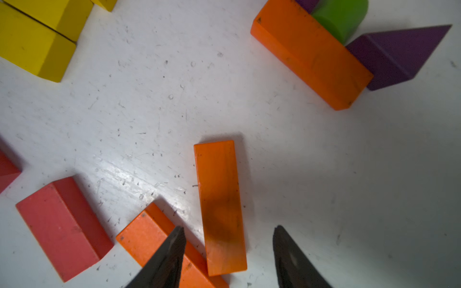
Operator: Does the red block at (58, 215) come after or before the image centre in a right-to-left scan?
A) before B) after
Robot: B) after
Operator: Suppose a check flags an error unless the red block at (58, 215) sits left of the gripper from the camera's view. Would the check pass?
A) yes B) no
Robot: A) yes
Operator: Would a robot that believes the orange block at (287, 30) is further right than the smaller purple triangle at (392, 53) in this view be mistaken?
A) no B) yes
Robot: B) yes
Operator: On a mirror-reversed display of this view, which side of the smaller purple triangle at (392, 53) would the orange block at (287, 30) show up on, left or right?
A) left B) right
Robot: B) right
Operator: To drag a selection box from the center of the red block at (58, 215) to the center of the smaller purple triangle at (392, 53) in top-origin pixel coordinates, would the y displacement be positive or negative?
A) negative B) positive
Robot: A) negative
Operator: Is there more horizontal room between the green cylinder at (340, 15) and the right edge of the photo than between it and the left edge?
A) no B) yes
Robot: A) no
